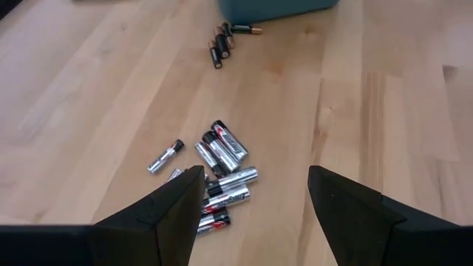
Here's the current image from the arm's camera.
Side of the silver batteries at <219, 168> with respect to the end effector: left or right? Left
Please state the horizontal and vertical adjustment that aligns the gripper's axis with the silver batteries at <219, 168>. Left 30 millimeters; down 54 millimeters
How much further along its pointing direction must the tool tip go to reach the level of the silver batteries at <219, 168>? Roughly 112 millimeters
